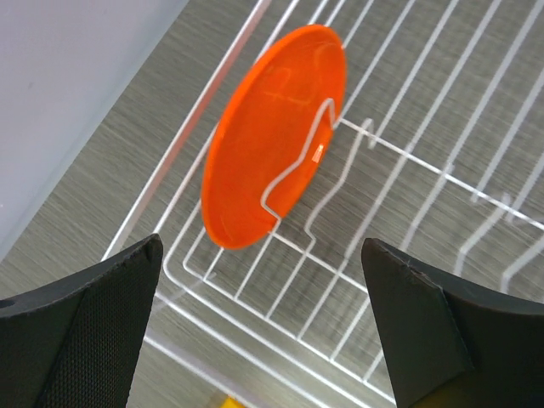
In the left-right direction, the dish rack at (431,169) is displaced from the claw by 13.8 centimetres to the right.
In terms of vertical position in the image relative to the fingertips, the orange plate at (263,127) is further up.
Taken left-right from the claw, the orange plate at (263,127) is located 0.1 centimetres to the left.
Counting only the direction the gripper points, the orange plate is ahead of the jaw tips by 7.5 centimetres.
